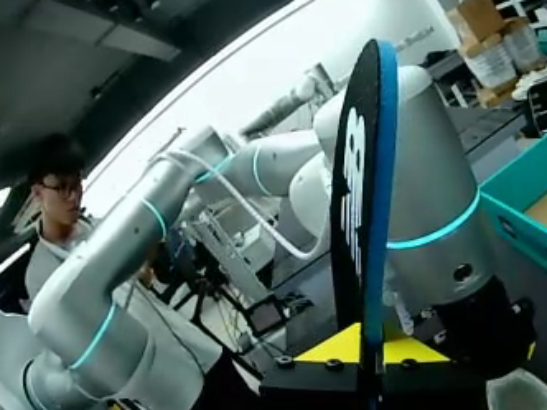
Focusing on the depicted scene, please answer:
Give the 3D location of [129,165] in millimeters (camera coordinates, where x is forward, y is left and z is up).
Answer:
(5001, 2258, 572)

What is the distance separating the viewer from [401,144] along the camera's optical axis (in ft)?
0.721

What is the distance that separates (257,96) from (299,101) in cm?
313.1

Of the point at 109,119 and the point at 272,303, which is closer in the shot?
the point at 272,303

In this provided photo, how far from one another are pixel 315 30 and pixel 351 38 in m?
0.511

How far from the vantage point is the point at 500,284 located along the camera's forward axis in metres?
0.269

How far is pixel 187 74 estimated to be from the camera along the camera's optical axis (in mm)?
4588

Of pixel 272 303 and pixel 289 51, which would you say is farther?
pixel 289 51

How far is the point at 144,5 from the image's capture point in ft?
11.022

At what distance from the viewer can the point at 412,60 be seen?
4170mm

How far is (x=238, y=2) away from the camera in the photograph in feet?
13.856

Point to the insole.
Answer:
[363, 223]

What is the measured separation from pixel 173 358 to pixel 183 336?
106 millimetres

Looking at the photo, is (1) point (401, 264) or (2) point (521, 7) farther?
(2) point (521, 7)

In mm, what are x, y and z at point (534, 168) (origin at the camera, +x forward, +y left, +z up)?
(643, -606, 87)

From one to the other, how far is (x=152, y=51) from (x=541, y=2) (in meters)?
4.575

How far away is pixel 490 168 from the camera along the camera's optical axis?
1194mm

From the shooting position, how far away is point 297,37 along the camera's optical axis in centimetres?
432.7
